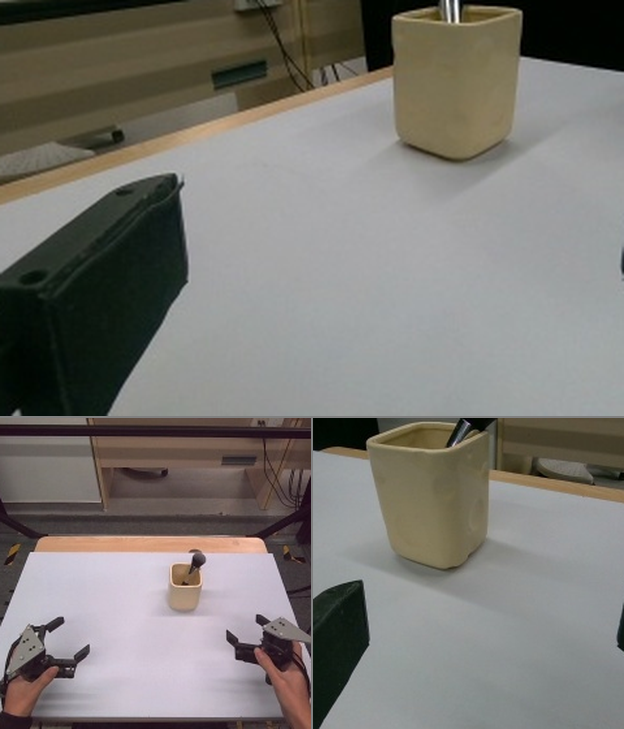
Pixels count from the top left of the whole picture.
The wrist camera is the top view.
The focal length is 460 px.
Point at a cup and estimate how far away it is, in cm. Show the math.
Position in the image: (455, 76)
Edges: (457, 24), (457, 159)
Apparent span = 159 − 24 = 135 px
Physical span ≈ 10.2 cm
Depth = focal length × physical span ÷ apparent span = 460 × 10.2 ÷ 135 = 34.8 cm
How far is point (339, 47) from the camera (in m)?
1.771
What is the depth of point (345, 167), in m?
0.369
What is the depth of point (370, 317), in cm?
22.0
